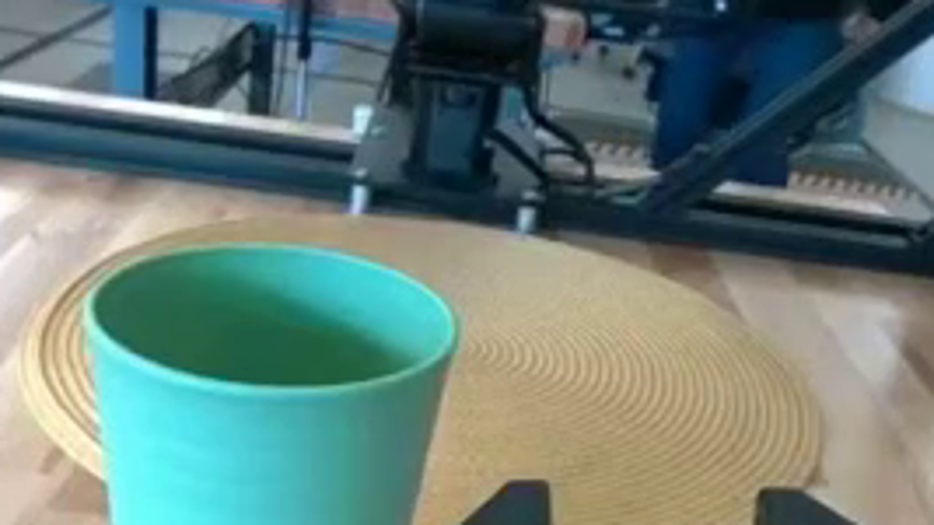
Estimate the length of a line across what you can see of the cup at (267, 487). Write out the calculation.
Actual size ≈ 7.7 cm
Edge pixels: (109, 508), (421, 467)
Size in pixels = √((421 − 109)² + (508 − 467)²) = 315 px
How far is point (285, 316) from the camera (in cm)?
32.6
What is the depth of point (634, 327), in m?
0.67
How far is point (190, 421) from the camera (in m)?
0.25
